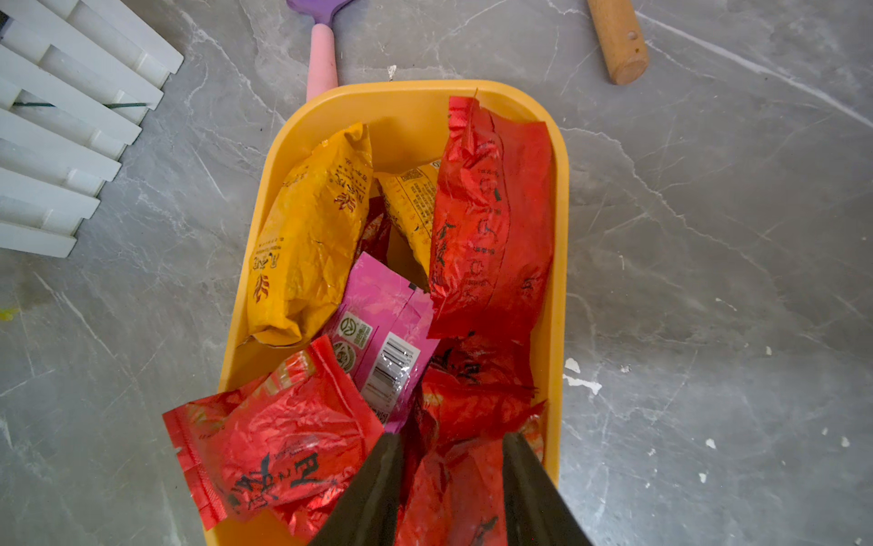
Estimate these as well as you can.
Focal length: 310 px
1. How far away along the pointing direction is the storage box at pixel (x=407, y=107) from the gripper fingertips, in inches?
Something like 5.2 inches.
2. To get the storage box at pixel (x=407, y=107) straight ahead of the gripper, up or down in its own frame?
You'd move up.
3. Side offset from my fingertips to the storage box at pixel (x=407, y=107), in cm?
My estimate is 2.4 centimetres left.
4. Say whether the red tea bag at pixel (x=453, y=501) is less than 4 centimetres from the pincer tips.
yes
